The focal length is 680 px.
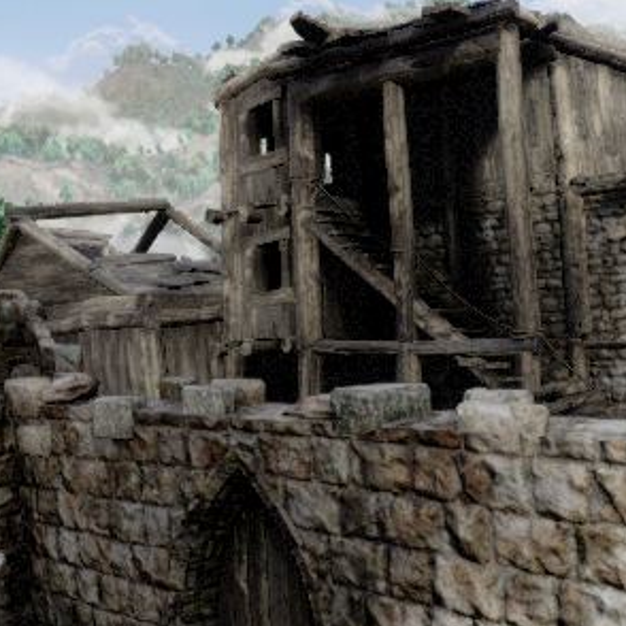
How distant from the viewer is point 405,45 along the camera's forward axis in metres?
12.0

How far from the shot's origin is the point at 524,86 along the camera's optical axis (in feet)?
42.4

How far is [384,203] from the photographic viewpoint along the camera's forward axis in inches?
595

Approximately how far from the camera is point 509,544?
4561mm

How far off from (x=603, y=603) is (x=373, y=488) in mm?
1923

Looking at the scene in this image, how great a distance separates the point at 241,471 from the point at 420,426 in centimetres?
198

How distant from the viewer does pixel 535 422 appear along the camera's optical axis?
14.5 ft

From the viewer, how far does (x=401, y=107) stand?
1234 centimetres

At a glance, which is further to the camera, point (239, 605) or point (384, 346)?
point (384, 346)

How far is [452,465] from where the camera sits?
16.0ft

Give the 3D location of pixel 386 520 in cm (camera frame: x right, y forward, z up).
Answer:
(60, 526, -163)

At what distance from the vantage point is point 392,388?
5567 mm

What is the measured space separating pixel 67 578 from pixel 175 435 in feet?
8.85

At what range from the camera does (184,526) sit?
680cm

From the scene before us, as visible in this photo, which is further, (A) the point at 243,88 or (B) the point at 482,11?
(A) the point at 243,88

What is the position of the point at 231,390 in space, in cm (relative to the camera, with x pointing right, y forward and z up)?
(-71, 661, -74)

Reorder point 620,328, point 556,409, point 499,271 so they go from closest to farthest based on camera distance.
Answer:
point 556,409
point 620,328
point 499,271

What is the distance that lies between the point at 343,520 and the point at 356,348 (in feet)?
24.4

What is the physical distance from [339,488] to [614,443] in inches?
92.0

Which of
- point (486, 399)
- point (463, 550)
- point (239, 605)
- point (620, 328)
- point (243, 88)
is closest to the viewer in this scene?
point (463, 550)

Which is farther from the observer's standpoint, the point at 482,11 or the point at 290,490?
the point at 482,11

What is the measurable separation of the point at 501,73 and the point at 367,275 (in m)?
4.26

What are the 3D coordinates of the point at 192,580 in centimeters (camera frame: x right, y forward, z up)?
(-112, 691, -263)
